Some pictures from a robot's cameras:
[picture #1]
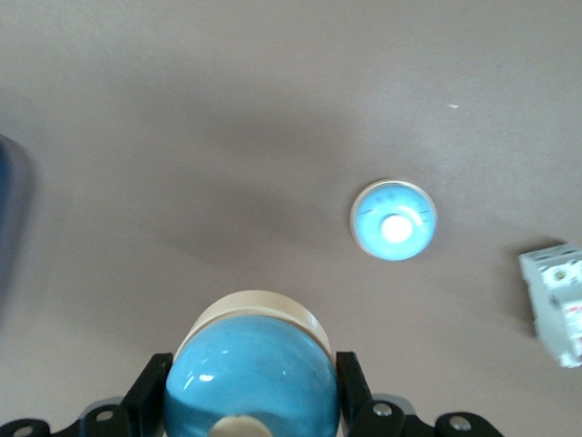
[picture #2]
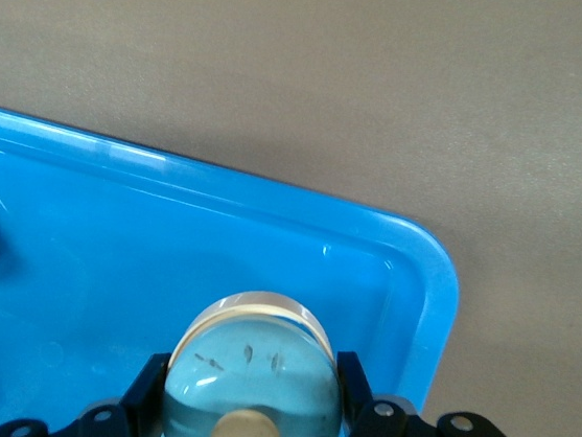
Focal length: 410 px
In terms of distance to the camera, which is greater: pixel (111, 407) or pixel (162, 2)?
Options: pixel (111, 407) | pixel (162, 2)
pixel (162, 2)
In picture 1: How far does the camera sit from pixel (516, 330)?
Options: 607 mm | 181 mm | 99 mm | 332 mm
332 mm
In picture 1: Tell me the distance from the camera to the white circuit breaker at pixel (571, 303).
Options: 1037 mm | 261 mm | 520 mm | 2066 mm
261 mm
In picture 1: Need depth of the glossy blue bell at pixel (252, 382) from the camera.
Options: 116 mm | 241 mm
116 mm
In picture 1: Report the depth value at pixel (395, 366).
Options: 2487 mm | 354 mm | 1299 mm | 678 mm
354 mm
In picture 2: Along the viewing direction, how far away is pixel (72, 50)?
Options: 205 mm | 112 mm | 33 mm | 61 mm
205 mm
